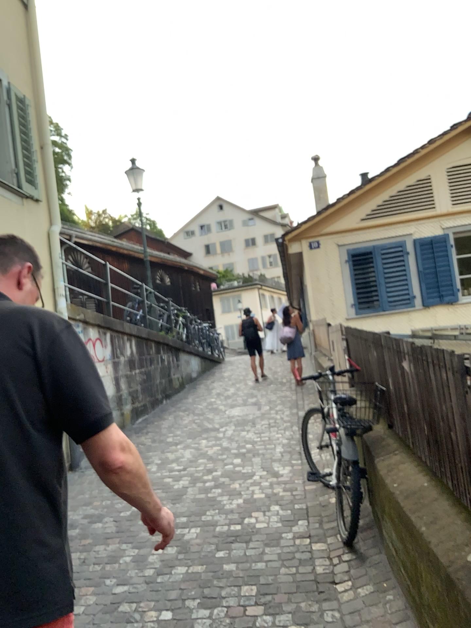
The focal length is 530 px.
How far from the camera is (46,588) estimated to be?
1040 millimetres

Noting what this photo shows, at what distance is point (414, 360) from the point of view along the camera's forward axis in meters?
2.36

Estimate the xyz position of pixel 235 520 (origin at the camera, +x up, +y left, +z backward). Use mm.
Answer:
(-1535, 7, -3906)

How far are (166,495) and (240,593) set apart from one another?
182 centimetres

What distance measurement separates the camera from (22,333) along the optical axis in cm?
108

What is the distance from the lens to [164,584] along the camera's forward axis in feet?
10.1

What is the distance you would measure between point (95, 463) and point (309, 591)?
7.02 ft

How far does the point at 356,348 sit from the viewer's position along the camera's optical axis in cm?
415

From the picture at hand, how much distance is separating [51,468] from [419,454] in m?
1.89

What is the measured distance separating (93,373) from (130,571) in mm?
2630

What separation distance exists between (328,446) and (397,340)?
1.91 metres

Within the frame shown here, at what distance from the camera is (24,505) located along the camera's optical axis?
3.38 feet

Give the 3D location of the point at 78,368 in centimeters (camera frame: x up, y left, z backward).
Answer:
(-12, 33, -110)

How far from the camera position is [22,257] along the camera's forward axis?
133 centimetres

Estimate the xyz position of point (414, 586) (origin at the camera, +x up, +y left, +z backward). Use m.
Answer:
(-1.19, -0.77, -2.29)

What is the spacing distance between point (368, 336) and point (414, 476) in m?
1.36

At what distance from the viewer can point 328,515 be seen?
377cm

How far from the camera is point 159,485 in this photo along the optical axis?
15.9 ft
